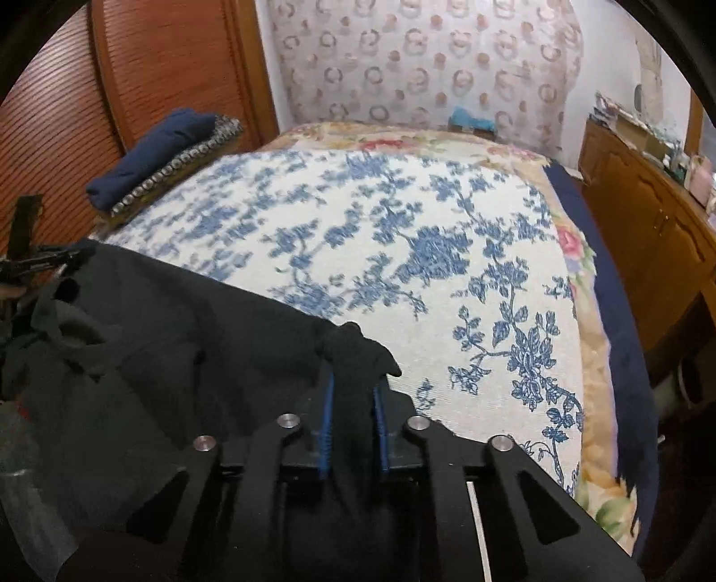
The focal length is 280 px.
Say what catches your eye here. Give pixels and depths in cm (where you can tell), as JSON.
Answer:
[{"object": "wooden cabinet", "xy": [649, 233]}, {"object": "floral bedspread", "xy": [402, 251], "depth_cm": 19.7}]

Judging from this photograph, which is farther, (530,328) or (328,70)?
(328,70)

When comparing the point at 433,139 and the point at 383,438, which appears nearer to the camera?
the point at 383,438

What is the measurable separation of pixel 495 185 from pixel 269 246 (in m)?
0.242

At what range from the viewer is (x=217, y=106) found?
3.007 ft

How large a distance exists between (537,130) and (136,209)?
7.090 ft

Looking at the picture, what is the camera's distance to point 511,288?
0.533 ft

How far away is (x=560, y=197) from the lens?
0.740 meters

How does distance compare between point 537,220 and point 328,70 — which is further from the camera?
point 328,70

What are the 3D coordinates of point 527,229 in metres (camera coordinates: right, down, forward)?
(0.155, -0.059, 0.201)

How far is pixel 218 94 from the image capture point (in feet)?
2.917

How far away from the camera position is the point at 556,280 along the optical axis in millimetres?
161

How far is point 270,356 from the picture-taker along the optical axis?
0.138m

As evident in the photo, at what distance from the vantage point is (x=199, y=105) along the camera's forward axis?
0.827 metres

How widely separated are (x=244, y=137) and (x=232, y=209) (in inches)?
47.26

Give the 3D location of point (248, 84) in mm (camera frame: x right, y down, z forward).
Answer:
(-515, -1067, 1011)

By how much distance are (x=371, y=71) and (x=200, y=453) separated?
2.208m

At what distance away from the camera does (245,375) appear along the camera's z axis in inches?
5.23
